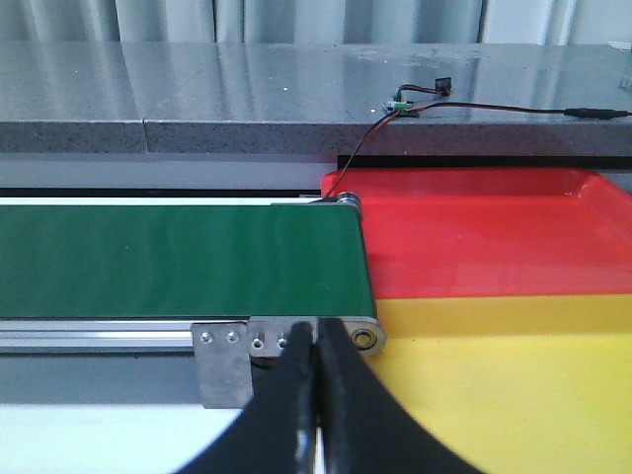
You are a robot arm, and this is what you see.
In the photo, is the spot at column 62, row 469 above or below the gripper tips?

Below.

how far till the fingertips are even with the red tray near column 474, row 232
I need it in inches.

About 14.9 in.

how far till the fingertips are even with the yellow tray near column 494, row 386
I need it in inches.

About 6.8 in.

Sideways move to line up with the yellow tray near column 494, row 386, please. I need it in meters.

0.117 m right.

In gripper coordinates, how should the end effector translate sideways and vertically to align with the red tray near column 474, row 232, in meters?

0.163 m right, 0.115 m down.

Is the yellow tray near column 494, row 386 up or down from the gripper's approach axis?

Down.

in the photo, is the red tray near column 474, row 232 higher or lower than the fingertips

Higher.

